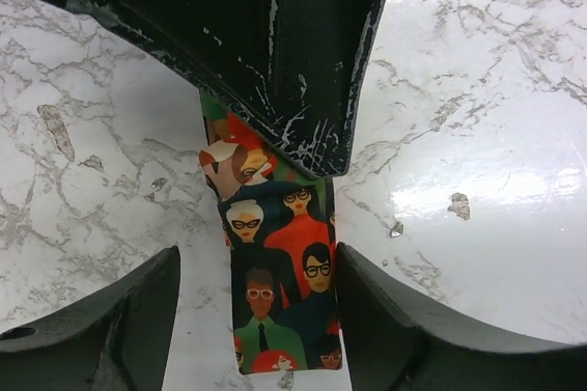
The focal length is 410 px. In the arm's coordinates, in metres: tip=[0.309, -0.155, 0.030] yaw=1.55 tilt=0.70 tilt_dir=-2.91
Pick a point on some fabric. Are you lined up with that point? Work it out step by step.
Fabric: pixel (277, 213)
Spot straight below the gripper: (256, 255)
Error right in the picture ≈ 0.010 m
Error up in the picture ≈ 0.019 m
Picture right, in the arm's axes = (cos(yaw), sin(yaw)) = (cos(1.55), sin(1.55)) = (0.021, 1.000)
Picture up, in the arm's axes = (-sin(yaw), cos(yaw)) = (-1.000, 0.021)
Move = error right * picture right + error up * picture up = 0.010 * (0.021, 1.000) + 0.019 * (-1.000, 0.021) = (-0.019, 0.010) m
Goal = tip + move = (0.309, -0.155) + (-0.019, 0.010) = (0.290, -0.145) m
Length of the move = sqrt((-0.019)^2 + 0.010^2) = 0.021 m
Lined up (within 0.02 m)? 0.021 >= 0.02, so no
